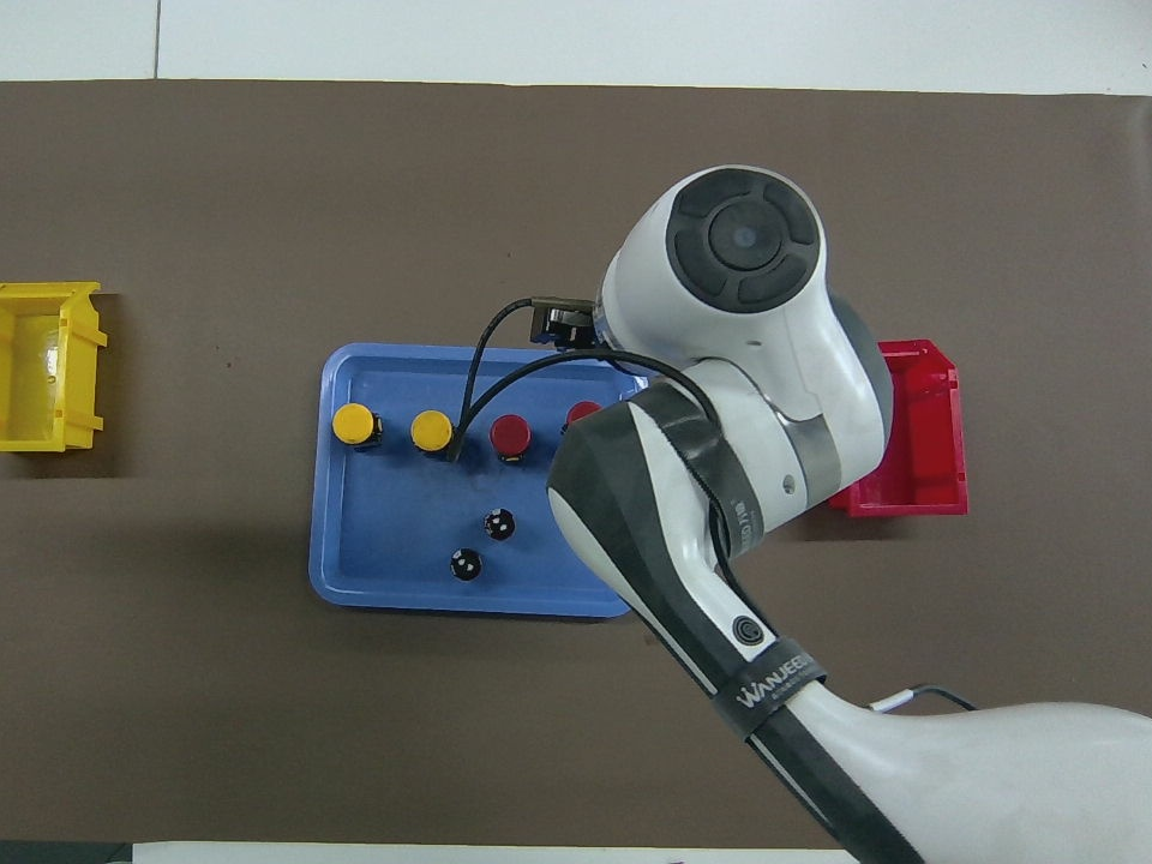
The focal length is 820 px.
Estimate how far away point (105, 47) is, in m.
0.910
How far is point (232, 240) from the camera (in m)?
0.884
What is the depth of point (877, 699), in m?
0.822
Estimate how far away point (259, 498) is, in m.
0.851
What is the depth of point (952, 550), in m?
0.845
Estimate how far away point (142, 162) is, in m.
0.886
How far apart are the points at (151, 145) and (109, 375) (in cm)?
25.3
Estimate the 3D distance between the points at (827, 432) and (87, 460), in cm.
73.8
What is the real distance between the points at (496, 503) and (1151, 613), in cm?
67.8
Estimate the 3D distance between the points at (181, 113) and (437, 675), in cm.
65.6
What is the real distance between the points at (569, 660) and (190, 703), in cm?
38.3
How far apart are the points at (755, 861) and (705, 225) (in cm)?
69.5
